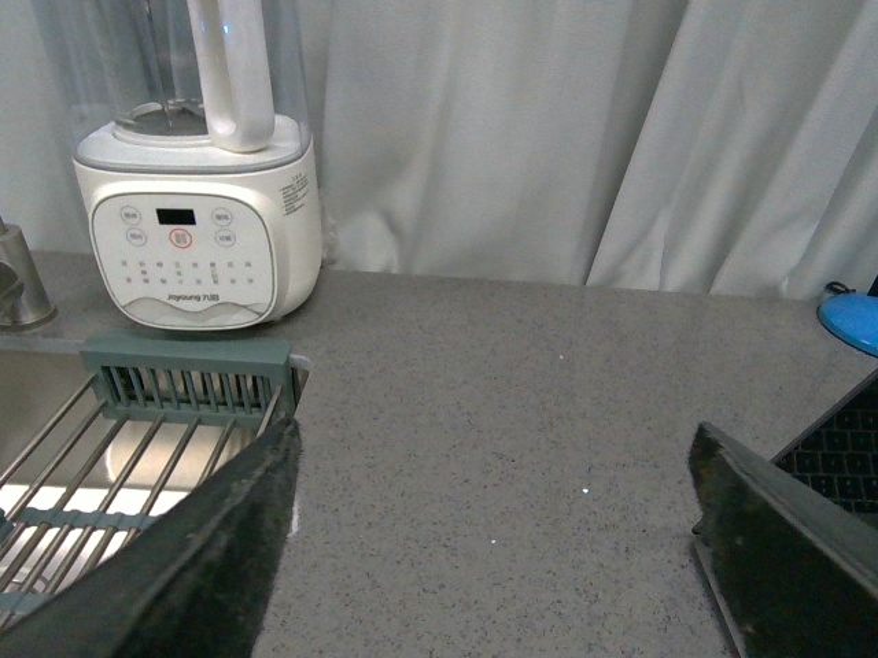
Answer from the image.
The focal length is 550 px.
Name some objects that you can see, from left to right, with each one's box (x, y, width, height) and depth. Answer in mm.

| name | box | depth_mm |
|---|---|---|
| dish drying rack | [0, 332, 307, 297] | 551 |
| metal faucet | [0, 218, 56, 111] | 524 |
| gray curtain | [0, 0, 878, 297] | 606 |
| white blender | [37, 0, 285, 330] | 444 |

